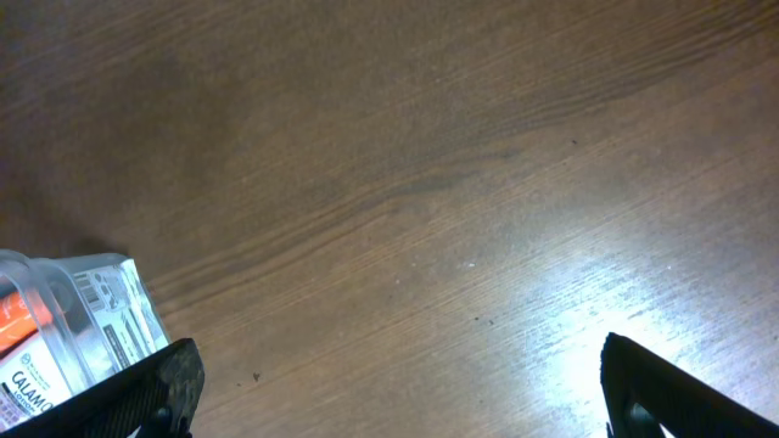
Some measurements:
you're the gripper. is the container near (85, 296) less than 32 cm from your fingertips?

yes

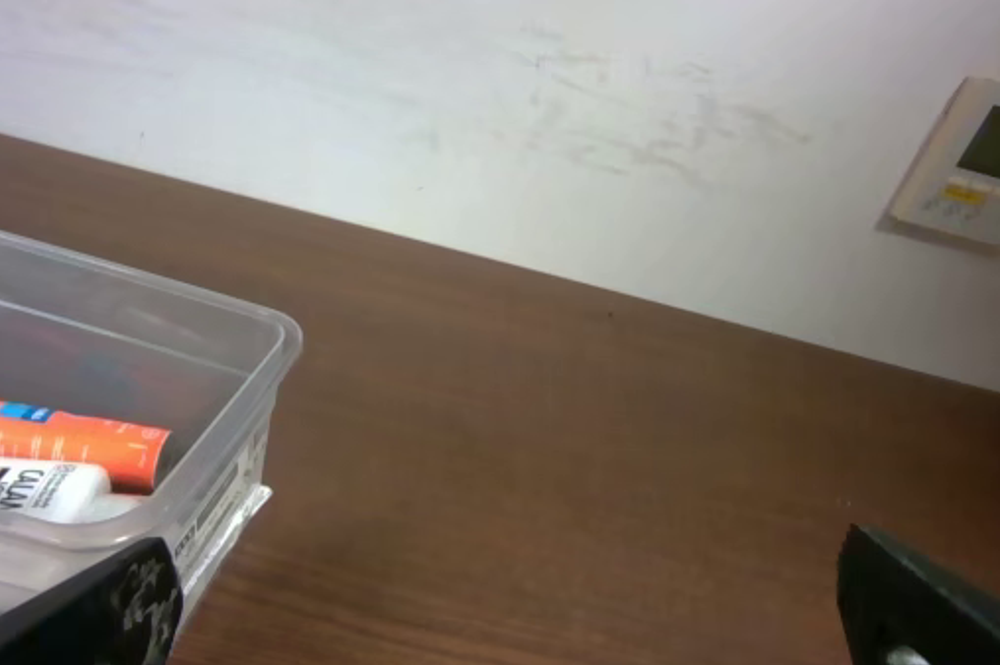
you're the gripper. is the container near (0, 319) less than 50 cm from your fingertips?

yes

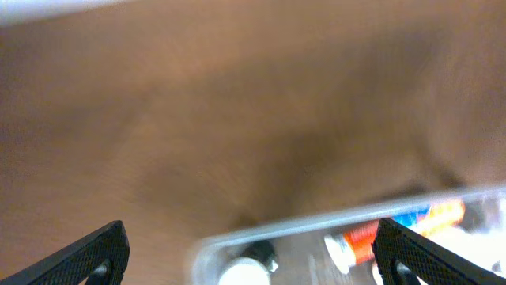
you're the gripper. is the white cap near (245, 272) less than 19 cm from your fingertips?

yes

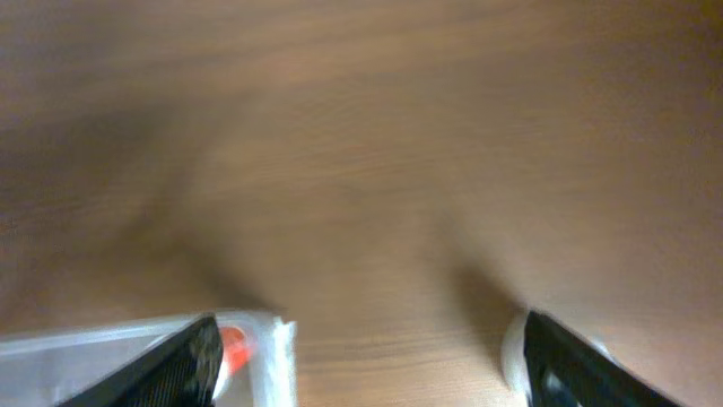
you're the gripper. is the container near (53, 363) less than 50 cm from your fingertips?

yes

